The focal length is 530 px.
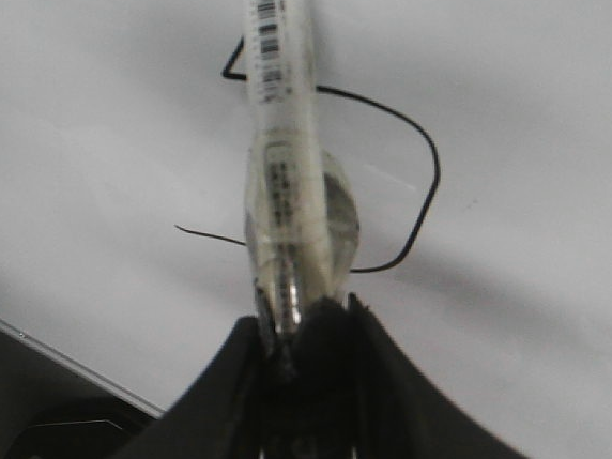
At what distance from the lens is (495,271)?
0.583 feet

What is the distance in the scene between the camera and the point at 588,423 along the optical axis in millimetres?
206

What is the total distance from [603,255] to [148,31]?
0.158 metres

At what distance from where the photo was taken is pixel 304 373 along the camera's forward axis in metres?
0.094

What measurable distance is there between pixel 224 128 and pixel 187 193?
0.139ft

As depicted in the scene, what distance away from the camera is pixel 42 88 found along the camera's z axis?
214 millimetres

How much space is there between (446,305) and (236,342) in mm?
119

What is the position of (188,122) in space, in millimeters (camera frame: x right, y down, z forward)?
(-43, -39, 192)

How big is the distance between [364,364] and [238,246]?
0.142 metres

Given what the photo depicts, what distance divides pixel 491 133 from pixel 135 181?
150 mm

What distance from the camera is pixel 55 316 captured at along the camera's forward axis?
0.367 m

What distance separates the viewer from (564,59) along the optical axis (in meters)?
0.126

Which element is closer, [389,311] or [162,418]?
[162,418]

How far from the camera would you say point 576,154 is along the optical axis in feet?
0.461

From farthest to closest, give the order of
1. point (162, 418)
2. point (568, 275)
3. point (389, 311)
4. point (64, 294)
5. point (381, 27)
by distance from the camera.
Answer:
point (64, 294) → point (389, 311) → point (568, 275) → point (381, 27) → point (162, 418)

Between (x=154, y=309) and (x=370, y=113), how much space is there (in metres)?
0.188

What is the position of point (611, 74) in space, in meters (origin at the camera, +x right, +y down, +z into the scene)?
(0.071, -0.036, 0.124)

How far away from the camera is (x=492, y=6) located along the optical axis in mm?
124

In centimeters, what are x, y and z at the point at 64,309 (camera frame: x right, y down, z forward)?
(-16.0, 5.3, 35.1)

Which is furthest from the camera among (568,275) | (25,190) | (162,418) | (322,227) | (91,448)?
(91,448)

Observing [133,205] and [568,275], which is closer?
[568,275]

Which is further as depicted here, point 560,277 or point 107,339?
point 107,339

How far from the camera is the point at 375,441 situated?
2.74 inches
